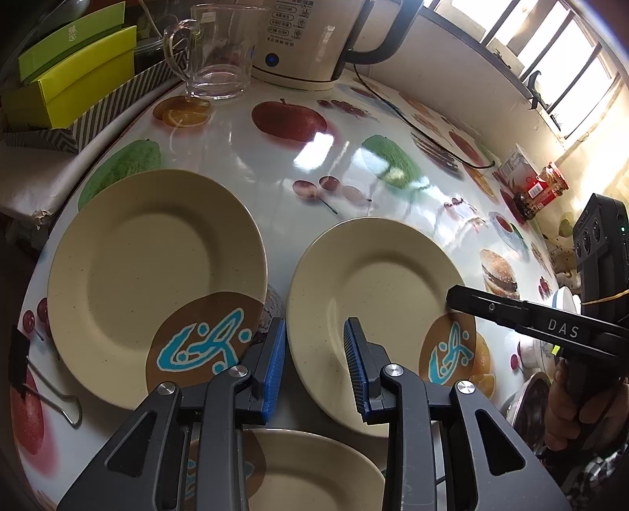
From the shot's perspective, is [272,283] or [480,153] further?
[480,153]

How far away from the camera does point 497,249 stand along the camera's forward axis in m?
0.251

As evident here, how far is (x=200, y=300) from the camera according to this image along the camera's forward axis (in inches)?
4.70

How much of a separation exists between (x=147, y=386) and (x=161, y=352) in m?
0.021

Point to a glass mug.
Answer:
(212, 51)

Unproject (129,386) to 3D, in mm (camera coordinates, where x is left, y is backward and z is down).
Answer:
(91, -82, 61)

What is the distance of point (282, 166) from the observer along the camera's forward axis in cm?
19.0

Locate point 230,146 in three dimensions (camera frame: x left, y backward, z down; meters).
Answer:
(0.071, -0.184, -0.102)

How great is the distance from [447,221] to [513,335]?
0.519 ft

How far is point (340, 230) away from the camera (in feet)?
0.493

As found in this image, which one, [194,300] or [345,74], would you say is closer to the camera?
[194,300]

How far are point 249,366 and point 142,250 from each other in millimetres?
100

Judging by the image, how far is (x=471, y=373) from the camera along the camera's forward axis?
0.161 metres

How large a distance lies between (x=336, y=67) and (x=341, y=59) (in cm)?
1.5

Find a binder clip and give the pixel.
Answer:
(43, 377)

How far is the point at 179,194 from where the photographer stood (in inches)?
5.35

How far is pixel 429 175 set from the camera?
0.859 feet

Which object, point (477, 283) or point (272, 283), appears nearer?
point (272, 283)

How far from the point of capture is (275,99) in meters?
0.239
